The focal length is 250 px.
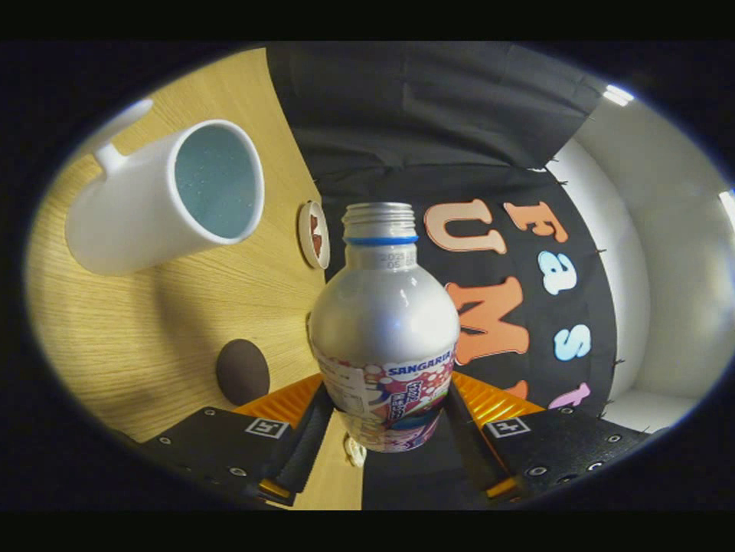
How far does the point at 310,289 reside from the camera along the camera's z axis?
56.3cm

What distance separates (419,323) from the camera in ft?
0.289

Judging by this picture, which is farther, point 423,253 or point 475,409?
point 423,253

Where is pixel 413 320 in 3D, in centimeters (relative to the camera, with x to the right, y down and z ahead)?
(1.7, 1.8, 8.8)

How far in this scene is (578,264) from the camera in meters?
0.889

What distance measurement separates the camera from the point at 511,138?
82.0 cm

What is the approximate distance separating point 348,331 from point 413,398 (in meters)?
0.046

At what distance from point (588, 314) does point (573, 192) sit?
957mm

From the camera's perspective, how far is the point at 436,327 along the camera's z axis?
0.297ft

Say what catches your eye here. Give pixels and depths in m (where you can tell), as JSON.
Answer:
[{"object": "wooden table", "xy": [138, 337]}, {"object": "white cup", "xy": [172, 199]}, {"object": "dark round disc", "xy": [243, 372], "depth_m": 0.248}, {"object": "round coaster", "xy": [314, 234]}, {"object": "bottle", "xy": [383, 337], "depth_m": 0.085}]

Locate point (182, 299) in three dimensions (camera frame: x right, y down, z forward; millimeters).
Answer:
(-161, 21, 173)

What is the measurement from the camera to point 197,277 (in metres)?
0.197

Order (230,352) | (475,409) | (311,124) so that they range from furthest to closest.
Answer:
(311,124), (230,352), (475,409)

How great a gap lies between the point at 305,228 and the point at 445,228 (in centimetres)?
65.4

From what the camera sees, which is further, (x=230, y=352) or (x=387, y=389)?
(x=230, y=352)

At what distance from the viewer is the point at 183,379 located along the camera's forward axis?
15.1 centimetres

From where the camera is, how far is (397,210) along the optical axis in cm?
9.2
